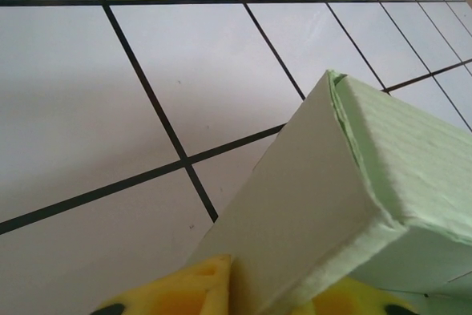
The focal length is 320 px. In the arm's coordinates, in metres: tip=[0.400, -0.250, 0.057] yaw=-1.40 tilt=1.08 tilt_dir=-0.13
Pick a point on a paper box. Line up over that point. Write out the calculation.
Paper box: at (330, 203)
Where the gripper would land: (253, 271)
Gap right in the picture ≈ -0.004 m
Gap up in the picture ≈ 0.006 m
Picture right, in the arm's axes = (cos(yaw), sin(yaw)) = (cos(-1.40), sin(-1.40)) = (0.170, -0.985)
Picture up, in the arm's axes = (-sin(yaw), cos(yaw)) = (0.985, 0.170)
Move = gap right × picture right + gap up × picture up = -0.004 × (0.170, -0.985) + 0.006 × (0.985, 0.170) = (0.005, 0.005) m
New position = tip + move = (0.400, -0.250) + (0.005, 0.005) = (0.405, -0.245) m
Length of the move = √(0.005² + 0.005²) = 0.007 m
Lined up before the move (within 0.02 m)? 0.007 < 0.02, so yes
